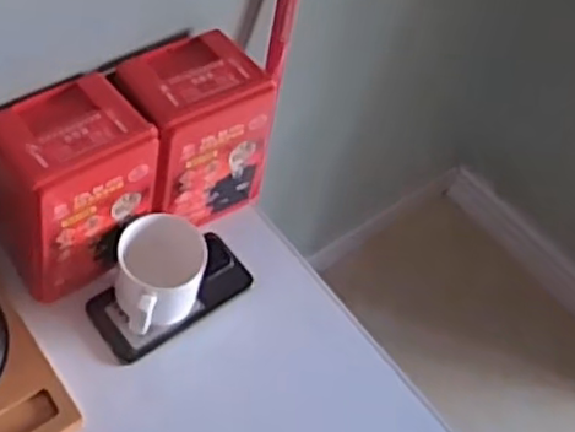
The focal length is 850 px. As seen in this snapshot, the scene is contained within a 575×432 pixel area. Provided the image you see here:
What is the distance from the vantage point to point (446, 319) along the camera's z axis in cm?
181.8

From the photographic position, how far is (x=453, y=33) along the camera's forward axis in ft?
6.10

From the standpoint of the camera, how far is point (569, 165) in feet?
6.01

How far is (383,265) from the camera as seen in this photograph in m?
1.83

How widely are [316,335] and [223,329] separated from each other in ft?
0.32

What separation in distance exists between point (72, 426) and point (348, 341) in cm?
29.4

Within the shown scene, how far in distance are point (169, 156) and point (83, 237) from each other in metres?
0.11

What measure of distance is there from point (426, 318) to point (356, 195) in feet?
0.92

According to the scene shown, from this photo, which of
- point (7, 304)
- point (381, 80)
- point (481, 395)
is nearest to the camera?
point (7, 304)

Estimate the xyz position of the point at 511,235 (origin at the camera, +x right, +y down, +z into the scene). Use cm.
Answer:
(48.2, 3.3, 202.6)

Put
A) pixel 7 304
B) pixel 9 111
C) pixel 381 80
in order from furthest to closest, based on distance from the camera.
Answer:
pixel 381 80 → pixel 7 304 → pixel 9 111

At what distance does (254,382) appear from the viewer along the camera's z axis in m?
0.90

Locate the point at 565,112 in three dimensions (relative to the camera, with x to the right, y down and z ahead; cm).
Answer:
(53.2, -21.1, 177.4)

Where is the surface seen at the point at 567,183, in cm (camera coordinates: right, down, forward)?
(55.3, -7.5, 185.9)

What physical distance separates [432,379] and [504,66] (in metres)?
0.65

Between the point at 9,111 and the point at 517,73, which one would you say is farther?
the point at 517,73

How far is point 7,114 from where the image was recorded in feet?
2.47

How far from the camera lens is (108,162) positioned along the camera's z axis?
2.516 ft

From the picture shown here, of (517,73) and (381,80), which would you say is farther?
(517,73)

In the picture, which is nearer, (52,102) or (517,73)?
(52,102)

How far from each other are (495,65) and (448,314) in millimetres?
518

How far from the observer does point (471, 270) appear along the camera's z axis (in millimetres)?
1876

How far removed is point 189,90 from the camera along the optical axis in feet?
2.70
